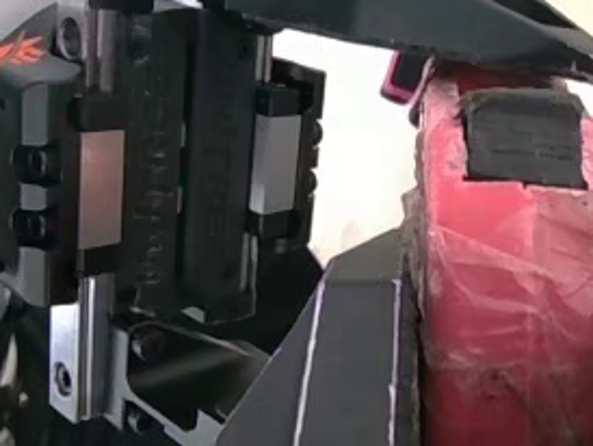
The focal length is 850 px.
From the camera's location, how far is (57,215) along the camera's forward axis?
0.438 ft

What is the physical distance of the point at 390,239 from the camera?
87 millimetres

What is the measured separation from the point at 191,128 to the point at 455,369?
8.6 centimetres

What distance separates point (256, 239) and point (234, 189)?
11 mm

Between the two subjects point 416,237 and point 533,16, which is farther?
point 533,16

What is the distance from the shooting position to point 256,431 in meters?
0.06

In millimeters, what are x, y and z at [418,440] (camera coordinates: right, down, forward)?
(10, 18, 70)

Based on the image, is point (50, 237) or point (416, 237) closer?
point (416, 237)

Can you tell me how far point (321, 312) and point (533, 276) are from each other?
0.061 feet

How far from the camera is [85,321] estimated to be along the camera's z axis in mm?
148

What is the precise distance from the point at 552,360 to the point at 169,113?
0.290 ft

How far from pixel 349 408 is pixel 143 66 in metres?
0.09

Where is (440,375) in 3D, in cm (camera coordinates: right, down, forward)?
(1.3, 1.3, 7.3)

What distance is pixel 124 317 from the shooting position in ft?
0.50

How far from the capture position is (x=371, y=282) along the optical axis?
0.07 metres

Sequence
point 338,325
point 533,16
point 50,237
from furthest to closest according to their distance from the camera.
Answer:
point 50,237 > point 533,16 > point 338,325

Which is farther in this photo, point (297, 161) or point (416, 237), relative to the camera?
point (297, 161)

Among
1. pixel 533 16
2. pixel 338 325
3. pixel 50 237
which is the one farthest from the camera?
pixel 50 237

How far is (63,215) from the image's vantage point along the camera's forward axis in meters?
0.13

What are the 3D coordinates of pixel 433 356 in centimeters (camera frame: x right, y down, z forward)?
(1.2, 1.2, 7.3)

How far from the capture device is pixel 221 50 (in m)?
0.14

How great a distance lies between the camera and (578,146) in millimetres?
82

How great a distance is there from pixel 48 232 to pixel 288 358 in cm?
7.6
